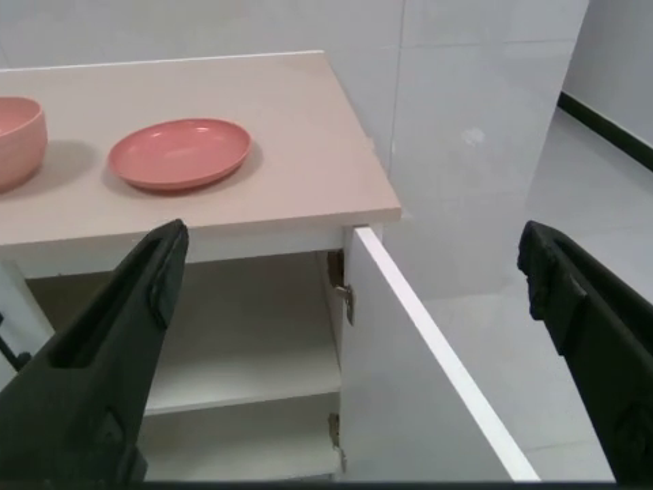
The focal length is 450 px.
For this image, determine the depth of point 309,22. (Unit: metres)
0.887 metres

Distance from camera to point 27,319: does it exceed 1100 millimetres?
no

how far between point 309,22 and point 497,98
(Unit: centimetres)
48.8 centimetres

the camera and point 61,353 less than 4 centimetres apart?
no

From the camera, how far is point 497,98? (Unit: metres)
1.064 metres

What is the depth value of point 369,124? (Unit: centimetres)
106.0 centimetres

